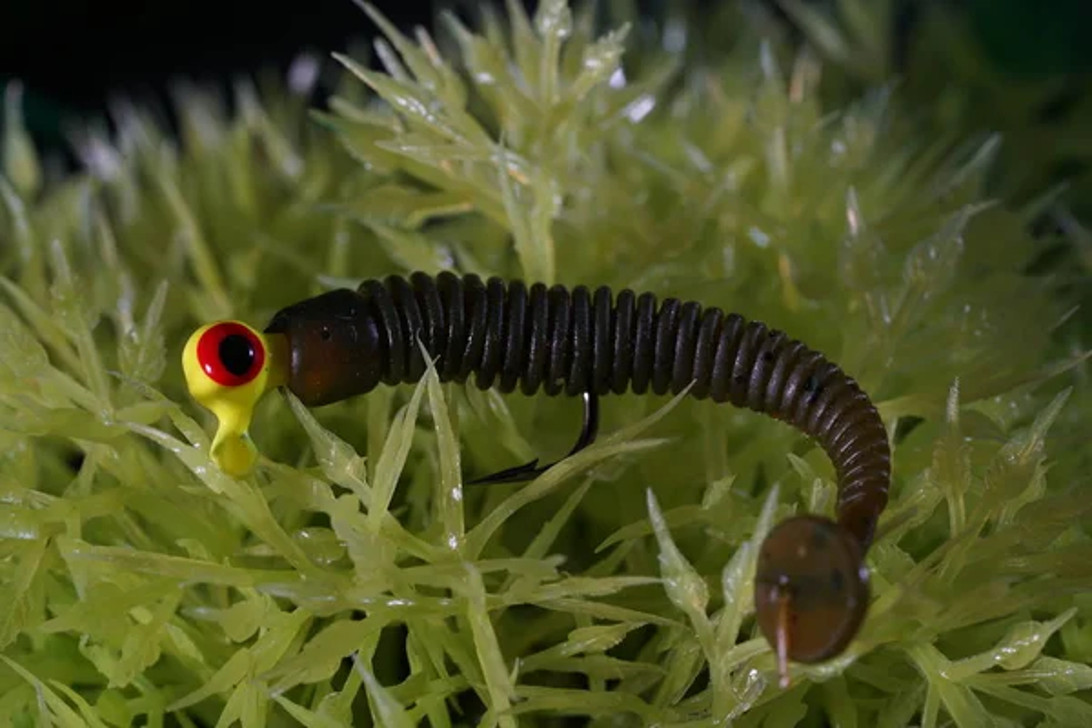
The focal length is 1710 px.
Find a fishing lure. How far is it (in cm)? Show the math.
Pixel: (583, 366)
Edges: (201, 328), (883, 486)
Span in the image = √((883 − 201)² + (486 − 328)²) = 700 px
True span ≈ 4.4 cm
Depth = focal length × true span / span in the image = 1710 × 4.4 / 700 = 10.7 cm
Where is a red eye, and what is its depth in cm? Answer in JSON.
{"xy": [230, 353], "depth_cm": 10.0}
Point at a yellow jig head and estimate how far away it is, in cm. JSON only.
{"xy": [233, 384], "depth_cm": 10.0}
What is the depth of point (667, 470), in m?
0.116
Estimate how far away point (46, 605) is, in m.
0.111
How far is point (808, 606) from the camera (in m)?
0.090
